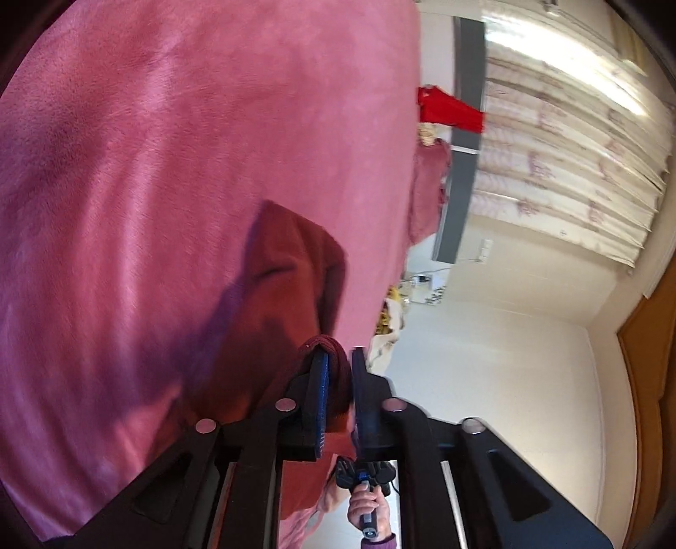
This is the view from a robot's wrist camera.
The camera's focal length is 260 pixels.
The camera depth at the spot at pixel (269, 416) is 0.07 meters.
The range from the camera to the spot at pixel (517, 226) is 1.71 meters.
Relative to the camera, the spot at pixel (452, 272) sits at a depth of 2.17 meters.
